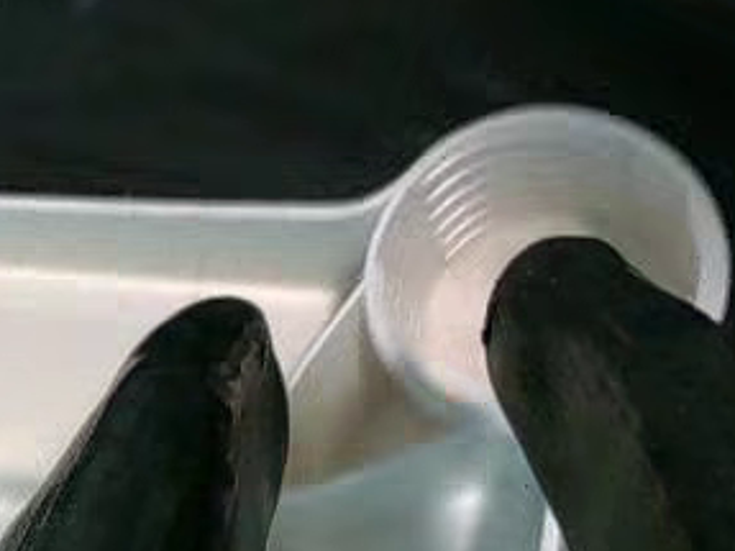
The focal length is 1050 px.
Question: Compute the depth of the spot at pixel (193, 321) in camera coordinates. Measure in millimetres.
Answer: 89 mm

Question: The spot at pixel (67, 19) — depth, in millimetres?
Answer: 237 mm

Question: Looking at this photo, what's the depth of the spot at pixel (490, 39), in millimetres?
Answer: 208 mm

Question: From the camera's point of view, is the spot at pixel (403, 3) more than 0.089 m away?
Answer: yes

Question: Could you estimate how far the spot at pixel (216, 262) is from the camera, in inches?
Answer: 7.8 in

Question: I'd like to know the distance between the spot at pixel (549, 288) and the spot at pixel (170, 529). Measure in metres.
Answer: 0.040 m

